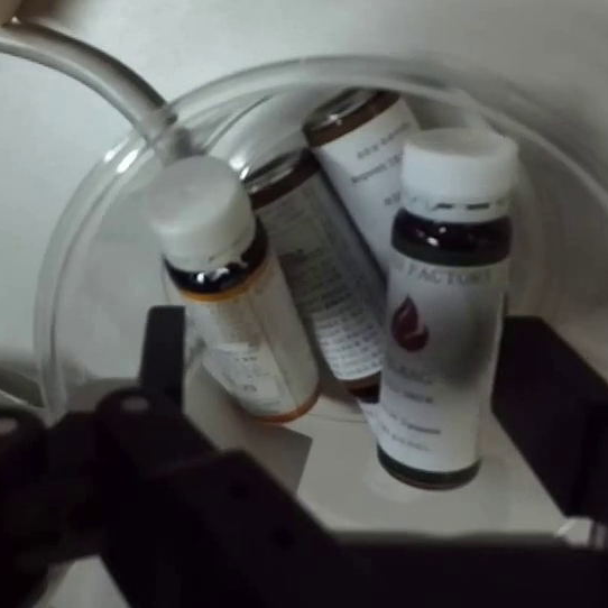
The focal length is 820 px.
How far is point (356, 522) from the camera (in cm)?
24.8
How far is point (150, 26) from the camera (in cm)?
22.6
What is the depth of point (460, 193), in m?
0.163
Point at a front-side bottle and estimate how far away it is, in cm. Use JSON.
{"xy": [458, 160], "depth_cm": 16.1}
